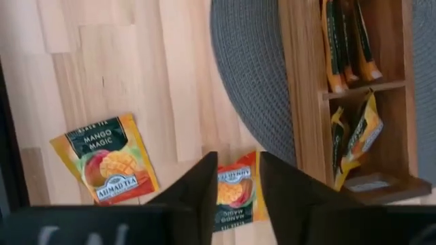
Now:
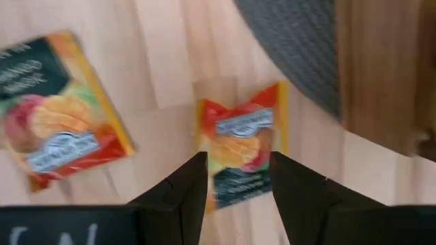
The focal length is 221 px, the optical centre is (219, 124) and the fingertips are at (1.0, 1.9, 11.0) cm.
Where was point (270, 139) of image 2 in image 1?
[249, 186]
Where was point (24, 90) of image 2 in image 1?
[99, 147]
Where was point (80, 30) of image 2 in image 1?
[137, 112]
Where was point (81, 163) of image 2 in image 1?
[126, 195]
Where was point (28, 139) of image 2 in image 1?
[97, 178]
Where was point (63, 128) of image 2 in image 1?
[118, 171]
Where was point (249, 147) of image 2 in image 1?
[236, 190]
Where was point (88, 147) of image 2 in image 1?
[131, 184]
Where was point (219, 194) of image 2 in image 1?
[215, 222]
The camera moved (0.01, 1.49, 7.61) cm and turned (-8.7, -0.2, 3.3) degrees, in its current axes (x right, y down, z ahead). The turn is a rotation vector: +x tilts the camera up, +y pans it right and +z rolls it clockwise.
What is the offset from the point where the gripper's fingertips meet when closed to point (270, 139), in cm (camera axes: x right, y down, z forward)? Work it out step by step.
Same point in image 1: (249, 186)
Lens distortion: small
Without the rotation = (249, 186) rotated by (8.7, 0.2, -3.3) degrees = (251, 149)
Shift in x = 251 − 270 = -19 px
Pixels from centre = 251 − 219 = 32 px
Depth = (focal length × move right − pixels from centre × move ahead) / shift = (221 × 0.01 − 32 × 7.61) / (-19) = (2.21 − 243.52) / (-19) = -241.31 / (-19) = 12.7 cm
Right of the camera = (x − centre x) × depth / focal length = (270 − 219) × 12.7 / 221 = 2.9 cm
Down from the camera = (y − centre y) × depth / focal length = (139 − 124) × 12.7 / 221 = 0.9 cm
From the fingertips = (right, down, depth) − fingertips = (2.9, 0.9, 12.7) − (1.0, 1.9, 11.0) = (1.9, -1.0, 1.7) cm
Would closing now pinch that exact spot? no
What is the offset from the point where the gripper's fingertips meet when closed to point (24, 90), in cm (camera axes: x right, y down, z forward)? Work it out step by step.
Same point in image 1: (99, 147)
Lens distortion: small
Without the rotation = (99, 147) rotated by (8.7, 0.2, -3.3) degrees = (101, 120)
Shift in x = 101 − 24 = 77 px
Pixels from centre = 101 − 219 = -118 px
Depth = (focal length × move right − pixels from centre × move ahead) / shift = (221 × 0.01 − (-118) × 7.61) / 77 = (2.21 − (-897.98)) / 77 = 900.19 / 77 = 11.7 cm
Right of the camera ≈ -10.5 cm
Down from the camera ≈ -1.8 cm
From the fingertips = (right, down, depth) − fingertips = (-10.5, -1.8, 11.7) − (1.0, 1.9, 11.0) = (-11.5, -3.7, 0.7) cm
Would closing now pinch that exact spot? no
